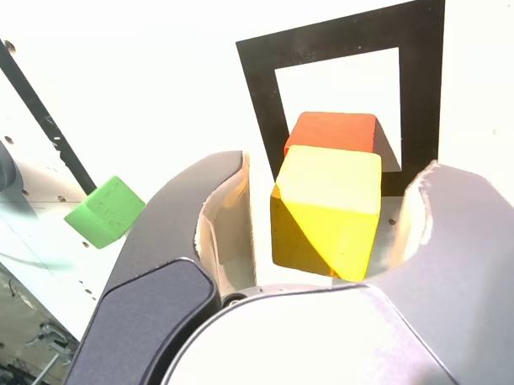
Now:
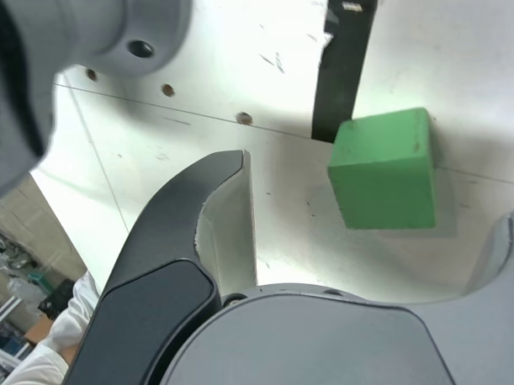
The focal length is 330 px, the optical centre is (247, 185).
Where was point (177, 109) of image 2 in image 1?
[35, 201]
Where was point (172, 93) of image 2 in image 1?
[27, 194]
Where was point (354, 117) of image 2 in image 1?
[97, 186]
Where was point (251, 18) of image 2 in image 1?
[30, 151]
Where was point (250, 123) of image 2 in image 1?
[65, 200]
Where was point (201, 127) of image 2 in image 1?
[50, 208]
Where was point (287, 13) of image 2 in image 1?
[39, 146]
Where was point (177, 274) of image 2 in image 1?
on the gripper
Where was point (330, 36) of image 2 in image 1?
[59, 151]
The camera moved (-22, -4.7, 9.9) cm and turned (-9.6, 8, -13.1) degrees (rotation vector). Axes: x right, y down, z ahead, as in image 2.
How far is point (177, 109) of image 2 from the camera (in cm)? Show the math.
In image 1: (35, 201)
Lens distortion: small
With the camera's turn undone = (35, 201) rotated by (9.6, -8, 13.1) degrees = (-33, 84)
Shift in x = -33 - 177 = -210 px
Pixels from centre = -33 - 247 = -280 px
Depth = (focal length * move right - pixels from centre * move ahead) / shift = (330 * (-22) - (-280) * 9.9) / (-210) = (-7260 - (-2772)) / (-210) = -4488 / (-210) = 21.4 cm
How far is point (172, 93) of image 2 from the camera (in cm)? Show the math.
In image 1: (27, 194)
Lens distortion: small
With the camera's turn undone = (27, 194) rotated by (9.6, -8, 13.1) degrees = (-42, 73)
Shift in x = -42 - 172 = -214 px
Pixels from centre = -42 - 247 = -289 px
Depth = (focal length * move right - pixels from centre * move ahead) / shift = (330 * (-22) - (-289) * 9.9) / (-214) = (-7260 - (-2861.1)) / (-214) = -4398.9 / (-214) = 20.6 cm
